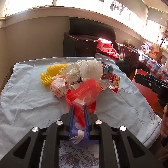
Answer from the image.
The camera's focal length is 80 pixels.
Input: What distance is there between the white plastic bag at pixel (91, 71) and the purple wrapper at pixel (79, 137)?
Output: 13.5 cm
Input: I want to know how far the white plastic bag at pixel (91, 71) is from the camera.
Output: 17.8 cm
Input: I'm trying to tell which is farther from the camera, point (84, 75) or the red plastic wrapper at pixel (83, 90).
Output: point (84, 75)
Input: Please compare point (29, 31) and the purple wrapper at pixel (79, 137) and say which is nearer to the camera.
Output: the purple wrapper at pixel (79, 137)
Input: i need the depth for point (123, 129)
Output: 6.1 cm
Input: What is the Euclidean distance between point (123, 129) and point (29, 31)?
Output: 133.0 cm
